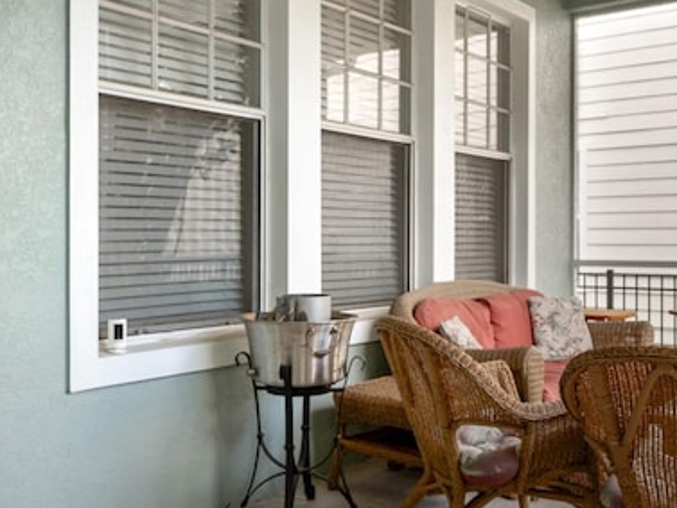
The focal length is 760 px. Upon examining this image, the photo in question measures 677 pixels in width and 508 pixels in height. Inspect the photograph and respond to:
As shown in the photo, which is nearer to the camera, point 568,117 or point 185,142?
point 185,142

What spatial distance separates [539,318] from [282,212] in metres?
1.71

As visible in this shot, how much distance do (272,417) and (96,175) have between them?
1324 millimetres

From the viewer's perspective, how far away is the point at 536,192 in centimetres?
536

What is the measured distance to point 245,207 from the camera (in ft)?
11.4

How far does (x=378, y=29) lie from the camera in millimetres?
4168

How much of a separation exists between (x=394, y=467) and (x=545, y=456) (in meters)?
1.54

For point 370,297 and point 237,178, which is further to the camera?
point 370,297

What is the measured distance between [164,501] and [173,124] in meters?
1.49

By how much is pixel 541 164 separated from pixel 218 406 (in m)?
3.26

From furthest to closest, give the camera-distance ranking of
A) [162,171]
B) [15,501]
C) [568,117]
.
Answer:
[568,117] → [162,171] → [15,501]

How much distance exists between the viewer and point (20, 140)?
8.24ft

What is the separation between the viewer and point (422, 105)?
14.4 ft

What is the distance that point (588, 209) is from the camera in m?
6.97

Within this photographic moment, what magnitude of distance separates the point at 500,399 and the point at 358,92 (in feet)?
7.34

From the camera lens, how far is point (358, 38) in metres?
4.05

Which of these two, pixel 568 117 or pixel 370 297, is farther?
pixel 568 117

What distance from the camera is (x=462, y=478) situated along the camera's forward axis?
2.37 meters

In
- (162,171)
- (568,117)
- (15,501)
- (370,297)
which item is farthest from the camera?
(568,117)

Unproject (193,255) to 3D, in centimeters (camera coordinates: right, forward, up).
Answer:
(-61, 324, -1)

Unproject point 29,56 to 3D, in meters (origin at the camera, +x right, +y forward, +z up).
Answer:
(-1.00, 2.53, 0.64)

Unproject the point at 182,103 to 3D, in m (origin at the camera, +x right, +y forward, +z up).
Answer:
(-0.64, 3.14, 0.62)

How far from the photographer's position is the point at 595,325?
405cm
